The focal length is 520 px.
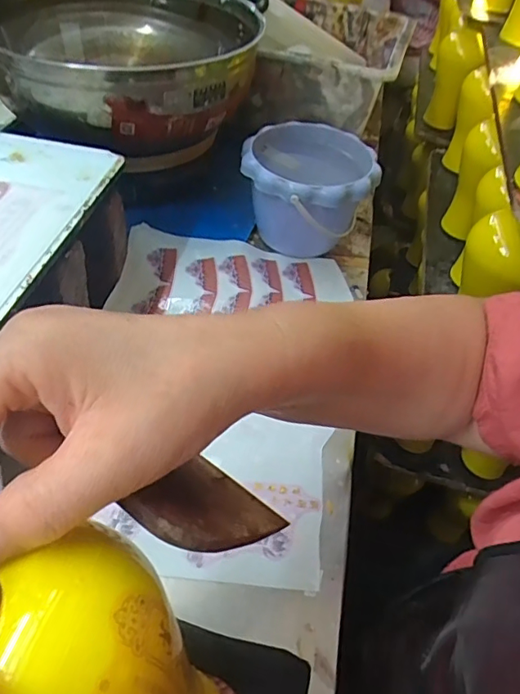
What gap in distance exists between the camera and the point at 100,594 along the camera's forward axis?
167mm

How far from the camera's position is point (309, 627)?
0.372 meters

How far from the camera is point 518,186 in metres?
0.506

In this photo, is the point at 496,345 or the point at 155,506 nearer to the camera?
the point at 155,506

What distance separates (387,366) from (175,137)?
0.433 m

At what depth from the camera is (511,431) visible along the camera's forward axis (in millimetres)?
293

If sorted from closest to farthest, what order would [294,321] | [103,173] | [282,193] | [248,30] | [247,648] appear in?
[294,321]
[247,648]
[103,173]
[282,193]
[248,30]

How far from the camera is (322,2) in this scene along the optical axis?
1017mm

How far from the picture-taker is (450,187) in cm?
101.3

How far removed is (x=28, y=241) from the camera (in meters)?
0.419

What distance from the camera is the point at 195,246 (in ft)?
2.115

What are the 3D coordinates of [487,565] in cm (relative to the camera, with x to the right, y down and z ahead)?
(12.3, 11.7, 28.1)

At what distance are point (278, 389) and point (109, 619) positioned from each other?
9.6 centimetres

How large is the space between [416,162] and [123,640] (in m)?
1.388

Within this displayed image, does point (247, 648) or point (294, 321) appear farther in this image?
point (247, 648)

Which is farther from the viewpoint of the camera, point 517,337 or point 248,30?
point 248,30

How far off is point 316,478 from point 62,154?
39.5cm

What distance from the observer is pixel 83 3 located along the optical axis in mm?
711

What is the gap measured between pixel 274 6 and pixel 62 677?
2.857ft

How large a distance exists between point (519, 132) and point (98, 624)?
25.81 inches

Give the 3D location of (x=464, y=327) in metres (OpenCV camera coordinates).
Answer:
(0.118, -0.011, 0.299)

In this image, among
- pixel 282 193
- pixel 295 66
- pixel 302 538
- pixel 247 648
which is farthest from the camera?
pixel 295 66

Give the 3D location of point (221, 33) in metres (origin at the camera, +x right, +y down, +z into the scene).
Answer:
(-0.051, -0.411, 0.684)
